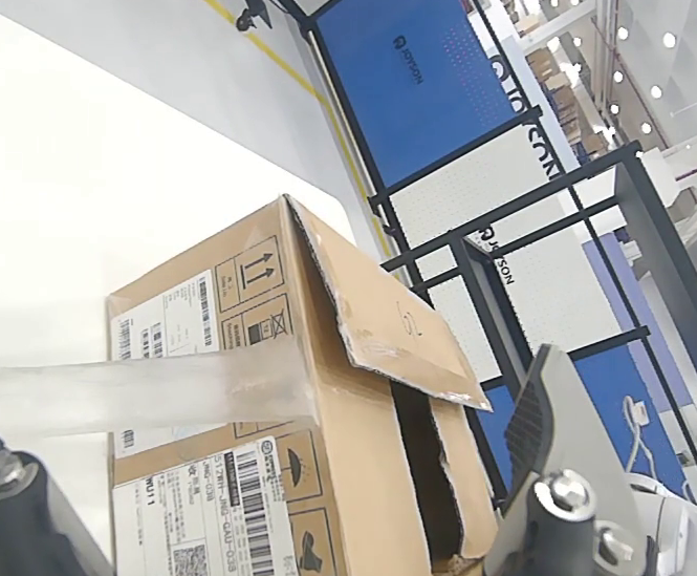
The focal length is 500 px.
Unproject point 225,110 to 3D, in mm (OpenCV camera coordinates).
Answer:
(-528, -761, 2170)

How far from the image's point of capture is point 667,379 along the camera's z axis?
285.8 centimetres

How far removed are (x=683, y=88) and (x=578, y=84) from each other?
955 mm

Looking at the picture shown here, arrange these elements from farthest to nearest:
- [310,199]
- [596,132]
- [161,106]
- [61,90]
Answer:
1. [596,132]
2. [310,199]
3. [161,106]
4. [61,90]

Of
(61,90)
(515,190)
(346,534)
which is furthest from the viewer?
(515,190)

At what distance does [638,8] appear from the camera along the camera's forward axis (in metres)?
5.113

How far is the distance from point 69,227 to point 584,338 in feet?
9.992

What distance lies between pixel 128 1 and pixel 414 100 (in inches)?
81.99

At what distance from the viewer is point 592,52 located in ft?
17.054

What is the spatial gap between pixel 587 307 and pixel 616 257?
34.5 centimetres

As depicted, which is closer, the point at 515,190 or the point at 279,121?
the point at 279,121

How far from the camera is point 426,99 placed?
3.456 meters

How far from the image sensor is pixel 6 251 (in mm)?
294

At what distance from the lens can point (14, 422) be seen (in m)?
0.242

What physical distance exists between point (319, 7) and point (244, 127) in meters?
2.100

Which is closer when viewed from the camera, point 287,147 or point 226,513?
point 226,513

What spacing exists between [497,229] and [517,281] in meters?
0.404

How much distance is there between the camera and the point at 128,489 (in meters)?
0.266

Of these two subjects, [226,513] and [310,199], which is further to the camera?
[310,199]

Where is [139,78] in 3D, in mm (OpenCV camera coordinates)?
(-708, -715, 1683)

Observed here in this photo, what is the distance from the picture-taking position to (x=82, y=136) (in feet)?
1.310

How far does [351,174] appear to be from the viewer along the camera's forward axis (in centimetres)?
345.7

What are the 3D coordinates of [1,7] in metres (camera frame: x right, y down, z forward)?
(-0.904, -0.740, 1.242)
